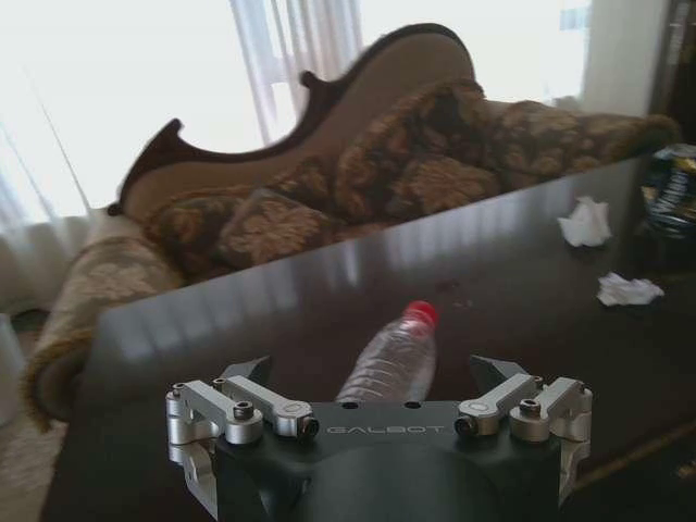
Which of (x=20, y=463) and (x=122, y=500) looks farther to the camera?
(x=20, y=463)

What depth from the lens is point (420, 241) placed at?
64.7 cm

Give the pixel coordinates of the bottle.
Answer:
(389,364)

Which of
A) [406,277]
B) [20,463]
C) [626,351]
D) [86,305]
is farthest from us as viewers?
[20,463]

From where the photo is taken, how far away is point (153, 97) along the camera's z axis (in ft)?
6.65

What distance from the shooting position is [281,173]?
5.453 feet

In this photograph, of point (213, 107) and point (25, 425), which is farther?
point (213, 107)

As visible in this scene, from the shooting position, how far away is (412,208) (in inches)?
61.60

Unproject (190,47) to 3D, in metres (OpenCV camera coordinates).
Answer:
(-0.746, -1.023, 2.003)

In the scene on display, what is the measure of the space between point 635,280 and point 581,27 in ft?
9.75

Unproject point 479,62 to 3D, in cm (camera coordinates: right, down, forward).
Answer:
(77.7, -121.6, 256.3)

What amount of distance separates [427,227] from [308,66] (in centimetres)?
186.0

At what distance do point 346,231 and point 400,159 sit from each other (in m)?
0.36

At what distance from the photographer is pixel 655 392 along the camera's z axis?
350 millimetres

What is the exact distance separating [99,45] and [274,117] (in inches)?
32.59

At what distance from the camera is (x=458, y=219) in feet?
2.27

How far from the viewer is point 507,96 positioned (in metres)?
2.74

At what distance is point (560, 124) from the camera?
4.837ft
